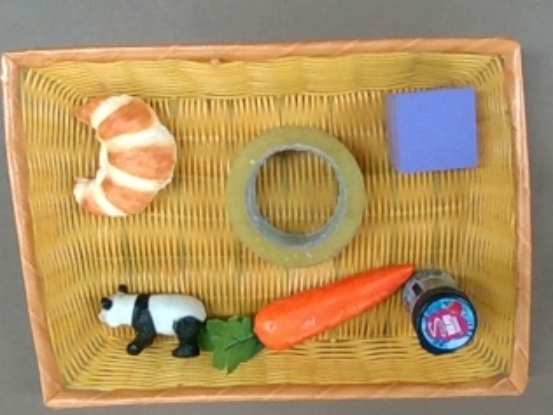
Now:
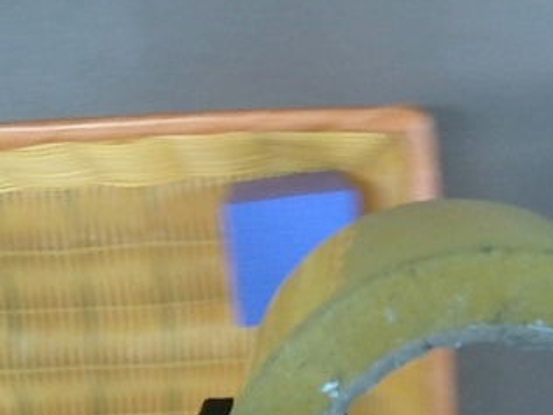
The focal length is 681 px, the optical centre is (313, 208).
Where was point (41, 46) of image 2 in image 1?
[267, 6]
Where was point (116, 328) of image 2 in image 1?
[303, 192]
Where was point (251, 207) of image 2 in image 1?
[410, 98]
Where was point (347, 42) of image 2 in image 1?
[461, 7]
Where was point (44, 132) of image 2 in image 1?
[288, 50]
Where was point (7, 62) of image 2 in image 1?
[245, 15]
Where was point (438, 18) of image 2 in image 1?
out of view
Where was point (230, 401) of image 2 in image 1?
on the gripper
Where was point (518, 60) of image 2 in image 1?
out of view
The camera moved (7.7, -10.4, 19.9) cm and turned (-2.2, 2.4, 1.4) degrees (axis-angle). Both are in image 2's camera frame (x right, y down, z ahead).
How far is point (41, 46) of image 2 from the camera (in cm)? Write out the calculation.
In image 1: (267, 6)
Lens distortion: small
Corrected for the turn = (267, 6) rotated by (2.2, -2.4, -1.4) degrees = (232, -22)
Parallax in x = 232 - 41 = 191 px
Pixels from centre = 232 - 313 = -81 px
Depth = (focal length × move right - pixels from centre × move ahead) / parallax = (681 × 7.7 - (-81) × 19.9) / 191 = (5243.7 - (-1611.9)) / 191 = 6855.6 / 191 = 35.9 cm
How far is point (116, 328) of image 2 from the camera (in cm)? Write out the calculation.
In image 1: (303, 192)
Lens distortion: small
Corrected for the turn = (303, 192) rotated by (2.2, -2.4, -1.4) degrees = (274, 166)
Parallax in y = 166 - 328 = -162 px
Pixels from centre = 166 - 208 = -42 px
Depth = (focal length × move down - pixels from centre × move ahead) / parallax = (681 × (-10.4) - (-42) × 19.9) / (-162) = (-7082.4 - (-835.8)) / (-162) = -6246.6 / (-162) = 38.6 cm
